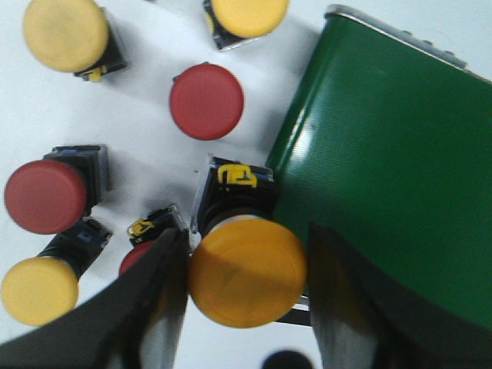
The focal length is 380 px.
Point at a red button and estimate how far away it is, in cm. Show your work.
Location: (207, 98)
Opposite edges: (206, 64), (206, 139)
Span in the image = 139 - 64 = 75 px
Physical span ~ 3.8 cm
Distance from the camera = focal length * physical span / span in the image = 380 * 3.8 / 75 = 19.3 cm
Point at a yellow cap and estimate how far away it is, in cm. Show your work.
Location: (248, 267)
Opposite edges: (189, 273), (306, 273)
Span in the image = 306 - 189 = 117 px
Physical span ~ 3.7 cm
Distance from the camera = focal length * physical span / span in the image = 380 * 3.7 / 117 = 12.0 cm
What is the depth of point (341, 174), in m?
0.212
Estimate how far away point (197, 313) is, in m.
0.293
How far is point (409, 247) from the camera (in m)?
0.226
